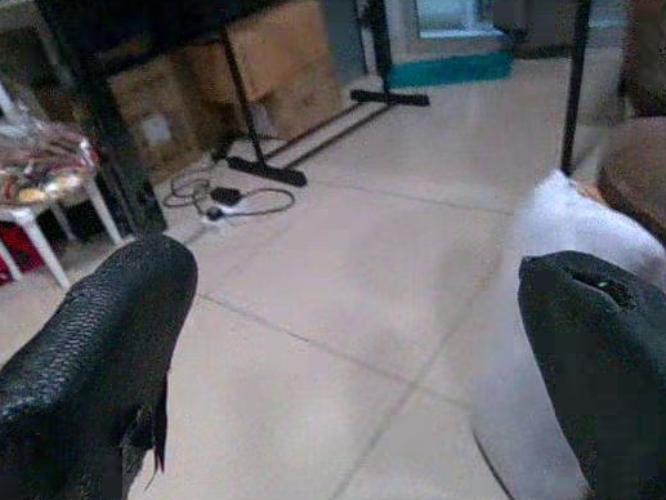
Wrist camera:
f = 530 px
What depth would a depth sensor at the camera report for the surface at 280,468? Use inches.
33.0
What depth would a depth sensor at the camera report for the surface at 160,290? Use inches.
3.2
What depth would a depth sensor at the camera report for the surface at 68,300? Use inches.
2.8
What depth would a depth sensor at the camera report for the surface at 630,233? Use inches.
21.6
What depth would a depth sensor at the camera report for the surface at 558,306? Use inches.
3.4
What depth would a depth sensor at the camera report for the surface at 345,477? Use inches.
31.8
